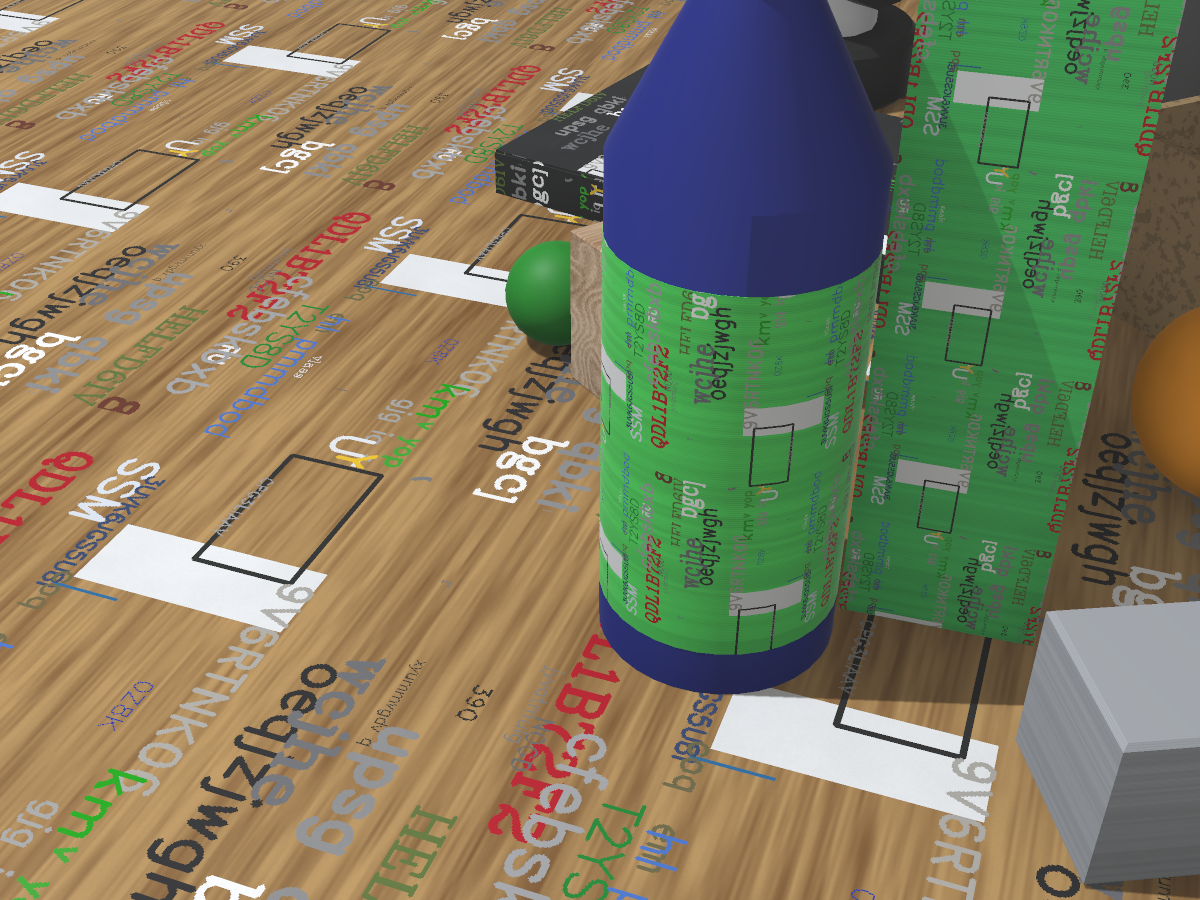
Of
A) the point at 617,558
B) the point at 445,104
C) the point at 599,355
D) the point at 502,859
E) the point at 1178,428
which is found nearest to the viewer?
the point at 502,859

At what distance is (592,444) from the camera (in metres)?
0.51

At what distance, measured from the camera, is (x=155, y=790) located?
37.5 centimetres

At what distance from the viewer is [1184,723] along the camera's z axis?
0.33 meters

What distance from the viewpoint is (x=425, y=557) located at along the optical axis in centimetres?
45.5

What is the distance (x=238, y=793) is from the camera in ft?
1.23

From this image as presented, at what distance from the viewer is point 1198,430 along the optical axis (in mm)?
450

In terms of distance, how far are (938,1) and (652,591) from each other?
16.6 cm

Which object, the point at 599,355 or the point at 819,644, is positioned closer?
the point at 819,644

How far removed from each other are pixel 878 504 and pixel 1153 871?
0.389 ft

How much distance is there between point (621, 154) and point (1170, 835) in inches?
8.13

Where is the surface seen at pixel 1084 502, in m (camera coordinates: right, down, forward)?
(0.160, 0.017, 0.481)

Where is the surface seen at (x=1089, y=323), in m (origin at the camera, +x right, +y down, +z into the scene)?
(0.122, -0.032, 0.362)

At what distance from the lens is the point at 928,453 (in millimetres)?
397

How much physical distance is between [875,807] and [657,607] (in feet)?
0.25

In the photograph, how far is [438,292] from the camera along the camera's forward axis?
0.60m

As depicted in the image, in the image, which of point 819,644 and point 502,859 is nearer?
point 502,859

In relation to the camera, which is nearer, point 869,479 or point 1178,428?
point 869,479

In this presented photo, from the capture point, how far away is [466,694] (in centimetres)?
40.5

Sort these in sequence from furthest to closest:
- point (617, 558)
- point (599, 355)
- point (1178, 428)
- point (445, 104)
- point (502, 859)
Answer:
1. point (445, 104)
2. point (599, 355)
3. point (1178, 428)
4. point (617, 558)
5. point (502, 859)

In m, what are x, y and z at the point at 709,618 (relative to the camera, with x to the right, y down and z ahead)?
(0.029, 0.045, 0.390)

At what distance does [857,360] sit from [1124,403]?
8.37 inches

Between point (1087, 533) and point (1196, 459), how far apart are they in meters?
0.04
